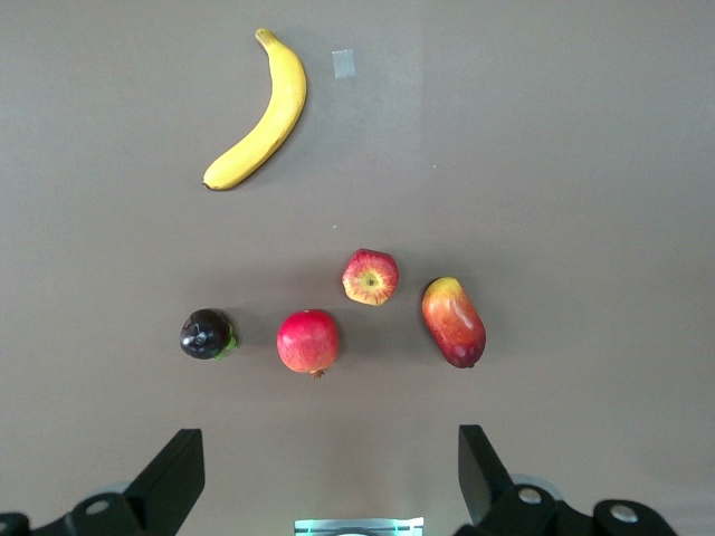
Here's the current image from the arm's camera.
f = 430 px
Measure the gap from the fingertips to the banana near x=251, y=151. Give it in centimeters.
The fingertips are 40 centimeters from the banana near x=251, y=151.
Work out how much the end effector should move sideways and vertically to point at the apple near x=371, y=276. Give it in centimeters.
Adjust 2 centimeters right and 3 centimeters up.
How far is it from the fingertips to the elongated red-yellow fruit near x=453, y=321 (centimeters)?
approx 38 centimeters
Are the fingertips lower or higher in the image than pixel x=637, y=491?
In the image, the fingertips appear higher than pixel x=637, y=491.
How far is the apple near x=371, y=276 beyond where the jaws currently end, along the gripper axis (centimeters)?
The apple near x=371, y=276 is 34 centimeters ahead.
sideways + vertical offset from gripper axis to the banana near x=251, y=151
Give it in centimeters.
Aligning the claw with the banana near x=251, y=151 in the end effector's frame takes 11 centimeters left and 17 centimeters up.
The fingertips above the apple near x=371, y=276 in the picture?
No.
